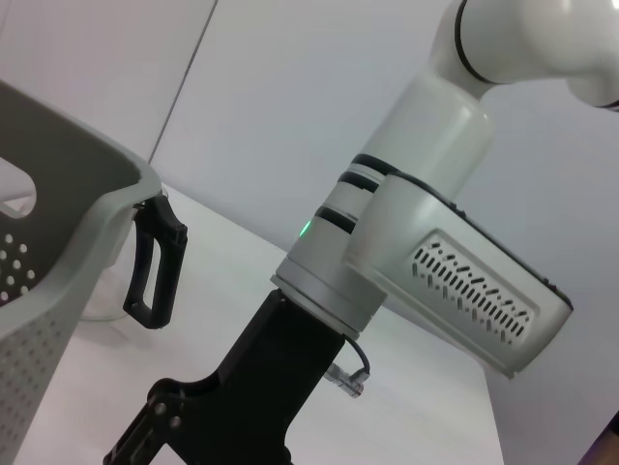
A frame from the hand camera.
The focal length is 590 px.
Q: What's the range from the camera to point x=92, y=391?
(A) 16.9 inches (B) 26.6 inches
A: A
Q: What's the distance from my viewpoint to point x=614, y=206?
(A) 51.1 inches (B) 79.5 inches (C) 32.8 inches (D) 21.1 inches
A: C
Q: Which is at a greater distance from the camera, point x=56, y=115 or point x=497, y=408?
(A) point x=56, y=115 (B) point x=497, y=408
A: B
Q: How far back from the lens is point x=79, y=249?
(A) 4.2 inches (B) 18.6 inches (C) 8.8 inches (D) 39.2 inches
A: C
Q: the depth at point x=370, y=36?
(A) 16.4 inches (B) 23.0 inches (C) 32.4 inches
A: C
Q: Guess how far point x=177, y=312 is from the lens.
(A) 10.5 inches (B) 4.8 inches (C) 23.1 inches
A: C
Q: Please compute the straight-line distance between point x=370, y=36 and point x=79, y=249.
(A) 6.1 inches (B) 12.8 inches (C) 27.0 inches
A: C
